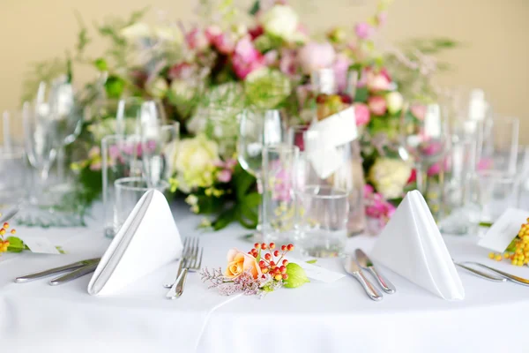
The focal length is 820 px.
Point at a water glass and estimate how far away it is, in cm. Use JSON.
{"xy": [117, 169], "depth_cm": 149.3}
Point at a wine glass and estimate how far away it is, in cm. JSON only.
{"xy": [257, 141], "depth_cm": 144.8}
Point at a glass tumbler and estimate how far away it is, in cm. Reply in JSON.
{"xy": [279, 192], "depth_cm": 138.4}
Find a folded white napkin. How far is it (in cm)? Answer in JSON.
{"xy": [418, 249], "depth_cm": 117.2}
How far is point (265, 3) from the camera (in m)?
1.825
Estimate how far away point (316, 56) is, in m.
1.674
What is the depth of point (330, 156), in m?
1.411
